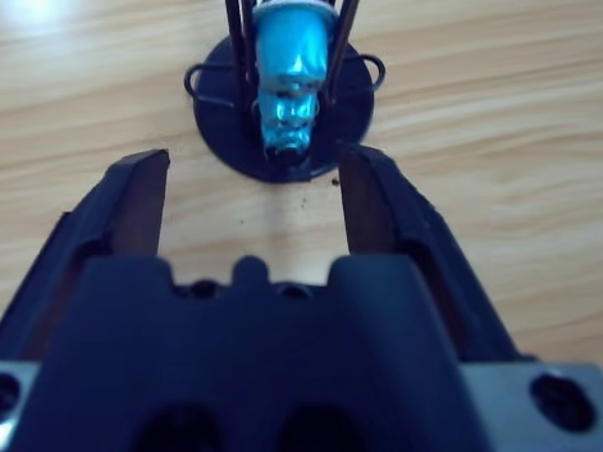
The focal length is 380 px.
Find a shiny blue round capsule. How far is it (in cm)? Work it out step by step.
Location: (291, 76)
Edge pixels: (259, 74), (327, 74)
Size in pixels = 327 − 259 = 68 px
Actual size ≈ 2.5 cm
Distance from the camera = focal length × actual size ÷ size in pixels = 380 × 2.5 ÷ 68 = 14.0 cm
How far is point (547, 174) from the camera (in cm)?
22.0
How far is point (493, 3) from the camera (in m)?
0.26
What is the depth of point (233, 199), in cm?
22.4
